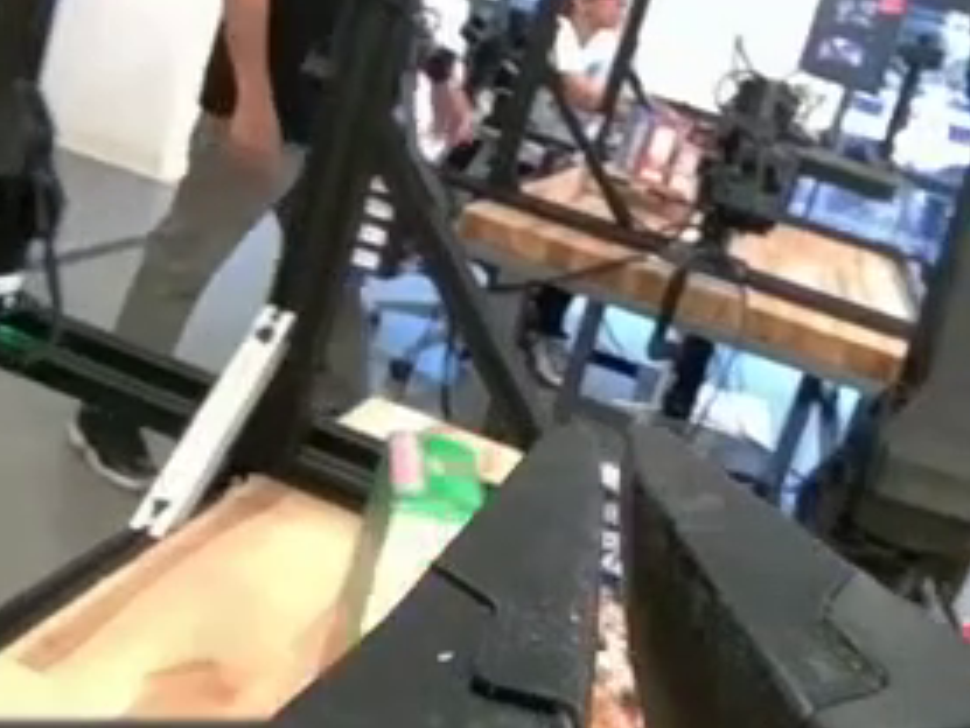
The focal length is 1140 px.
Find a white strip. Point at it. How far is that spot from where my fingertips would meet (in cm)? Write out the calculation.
Where the fingertips would meet: at (633, 486), depth ~ 10.9 cm
White strip: at (215, 428), depth ~ 65.9 cm
Ahead = object depth - fingertip depth = 65.9 - 10.9 = 55.0 cm
Right of the fingertips ~ -18.9 cm
Down from the fingertips ~ 6.1 cm
Total distance = sqrt(ahead**2 + right**2 + down**2) = sqrt(55.0**2 + (-18.9)**2 + 6.1**2) = 58.5 cm
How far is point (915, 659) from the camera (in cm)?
6.3
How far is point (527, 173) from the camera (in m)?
2.076
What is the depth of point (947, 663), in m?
0.063
